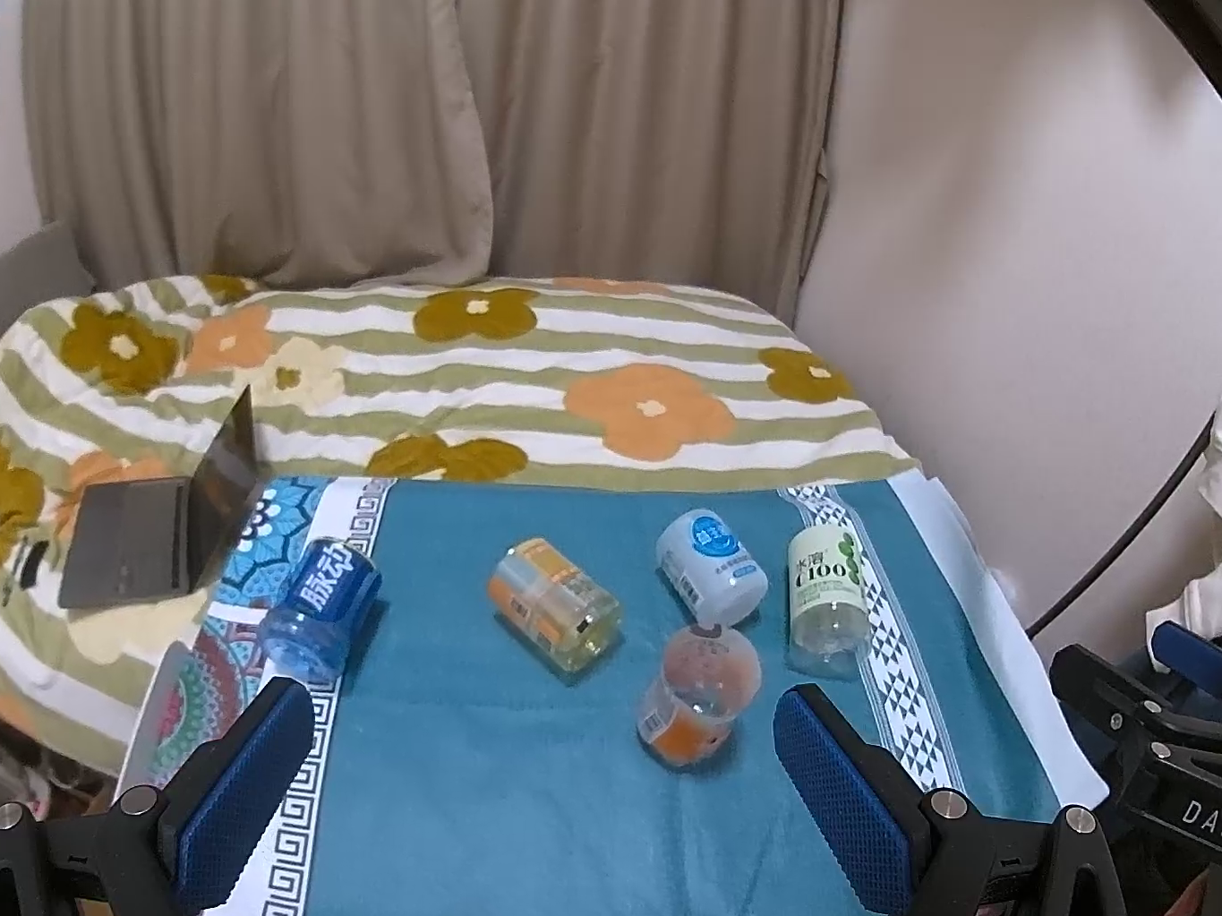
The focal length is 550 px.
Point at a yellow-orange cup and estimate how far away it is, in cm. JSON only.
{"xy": [556, 606], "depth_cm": 34.8}
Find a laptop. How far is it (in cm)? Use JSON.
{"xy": [158, 535], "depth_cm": 68.4}
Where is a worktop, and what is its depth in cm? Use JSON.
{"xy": [516, 839], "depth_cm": 29.1}
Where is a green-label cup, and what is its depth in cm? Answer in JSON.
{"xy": [824, 592], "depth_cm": 36.0}
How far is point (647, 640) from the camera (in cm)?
39.6
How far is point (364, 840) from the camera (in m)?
0.282
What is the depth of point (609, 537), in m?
0.467
